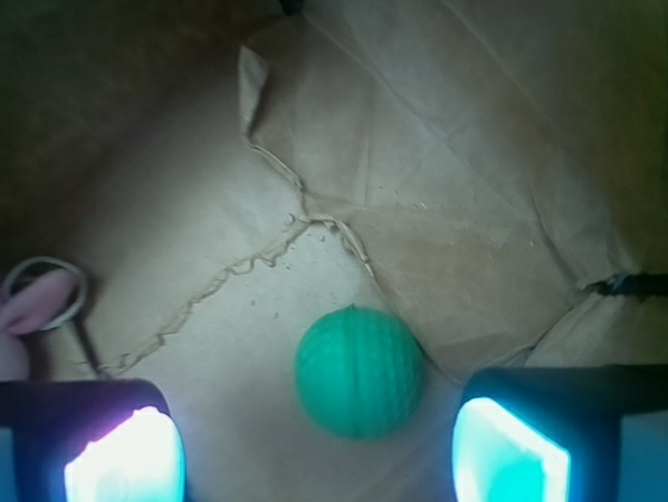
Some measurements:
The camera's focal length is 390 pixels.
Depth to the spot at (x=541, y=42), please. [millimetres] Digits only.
114
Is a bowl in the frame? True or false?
false
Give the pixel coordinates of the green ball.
(x=359, y=373)
